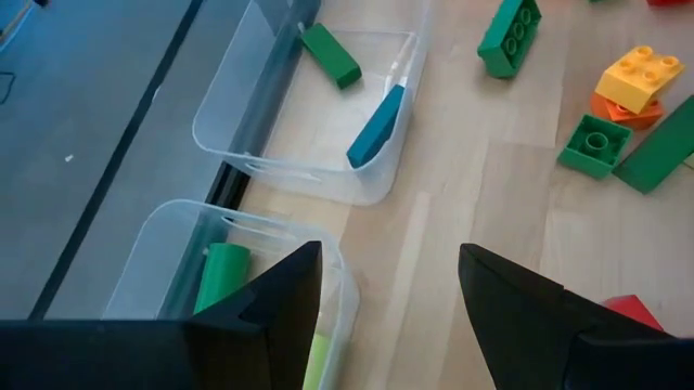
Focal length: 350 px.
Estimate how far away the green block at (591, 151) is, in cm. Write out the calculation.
Physical size ≈ 3.8 cm
Edges: (581, 171), (608, 122)
Size in the image = √((608 − 581)² + (171 − 122)²) = 56 px
Distance = focal length × physical size / size in the image = 350 × 3.8 / 56 = 23.8 cm
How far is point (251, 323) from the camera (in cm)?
6.0
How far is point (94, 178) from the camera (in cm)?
158.2
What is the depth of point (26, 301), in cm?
142.9
